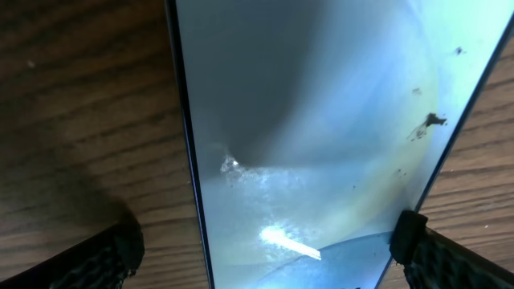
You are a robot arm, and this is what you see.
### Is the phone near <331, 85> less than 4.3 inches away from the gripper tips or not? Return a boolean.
true

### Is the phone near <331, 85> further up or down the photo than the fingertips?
up

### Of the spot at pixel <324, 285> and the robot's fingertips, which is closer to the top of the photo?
the robot's fingertips

